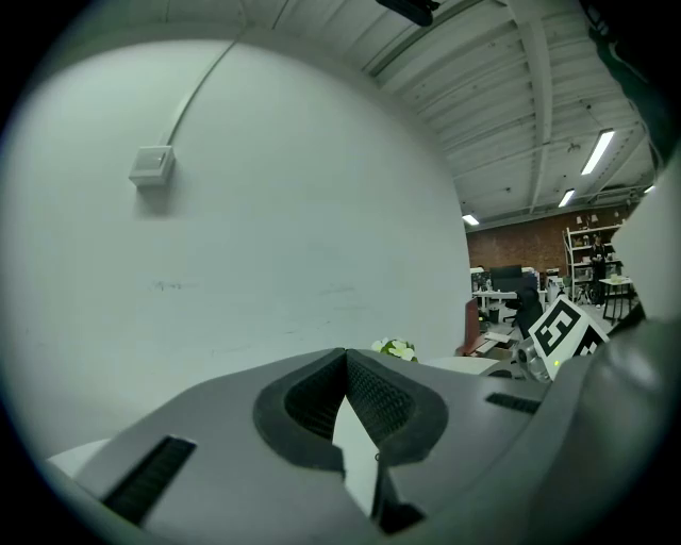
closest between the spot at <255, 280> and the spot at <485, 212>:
The spot at <255, 280>
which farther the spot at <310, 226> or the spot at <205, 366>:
The spot at <310, 226>
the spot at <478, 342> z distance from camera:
1.043 m
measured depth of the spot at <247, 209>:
0.338 m
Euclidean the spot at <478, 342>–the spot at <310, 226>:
1.544 m
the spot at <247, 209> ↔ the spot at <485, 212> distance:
5.866 m
